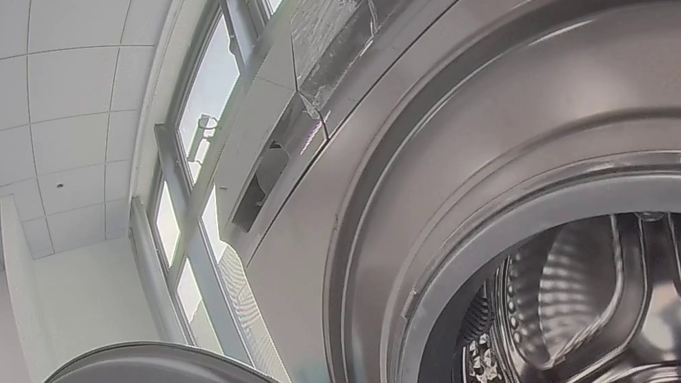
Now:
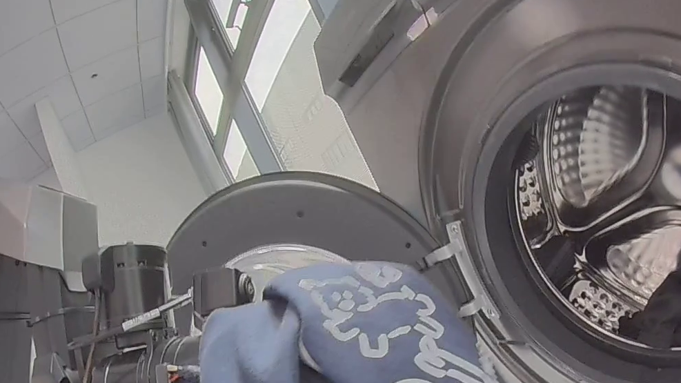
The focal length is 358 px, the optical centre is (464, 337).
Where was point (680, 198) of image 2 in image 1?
[666, 348]
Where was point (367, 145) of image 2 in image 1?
[268, 312]
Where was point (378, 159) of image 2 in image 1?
[280, 330]
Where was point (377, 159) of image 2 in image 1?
[279, 330]
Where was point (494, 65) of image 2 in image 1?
[421, 193]
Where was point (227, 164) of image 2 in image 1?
[180, 302]
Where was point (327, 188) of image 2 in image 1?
[199, 373]
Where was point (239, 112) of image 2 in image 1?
[193, 250]
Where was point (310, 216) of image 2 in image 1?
out of view
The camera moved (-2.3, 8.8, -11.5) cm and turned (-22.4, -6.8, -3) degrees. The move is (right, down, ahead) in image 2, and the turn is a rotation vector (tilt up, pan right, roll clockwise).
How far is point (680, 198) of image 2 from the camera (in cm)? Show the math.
Match in image 1: (666, 348)
Lens distortion: too large to triangulate
Depth ≈ 45.2 cm
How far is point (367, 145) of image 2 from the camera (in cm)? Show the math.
Match in image 1: (268, 312)
Lens distortion: too large to triangulate
Depth ≈ 42.5 cm
